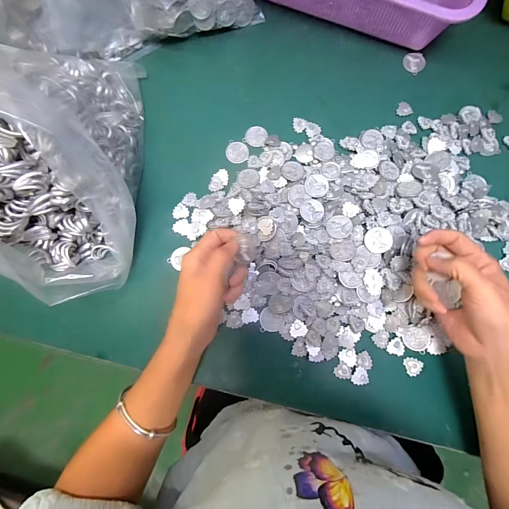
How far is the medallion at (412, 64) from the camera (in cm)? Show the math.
Edge pixels: (402, 64), (426, 64)
True size ≈ 3.2 cm
Apparent size = 426 − 402 = 24 px
Focal length ≈ 300 px
Depth = focal length × true size ÷ apparent size = 300 × 3.2 ÷ 24 = 40.0 cm
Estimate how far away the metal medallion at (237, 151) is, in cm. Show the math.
Edge pixels: (225, 152), (249, 152)
True size ≈ 3.1 cm
Apparent size = 249 − 225 = 24 px
Depth = focal length × true size ÷ apparent size = 300 × 3.1 ÷ 24 = 38.8 cm
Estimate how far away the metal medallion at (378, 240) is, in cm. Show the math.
Edge pixels: (363, 240), (393, 240)
True size ≈ 3.4 cm
Apparent size = 393 − 363 = 30 px
Depth = focal length × true size ÷ apparent size = 300 × 3.4 ÷ 30 = 34.0 cm
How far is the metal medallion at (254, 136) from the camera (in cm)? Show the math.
Edge pixels: (244, 136), (268, 136)
True size ≈ 3.1 cm
Apparent size = 268 − 244 = 24 px
Depth = focal length × true size ÷ apparent size = 300 × 3.1 ÷ 24 = 38.8 cm
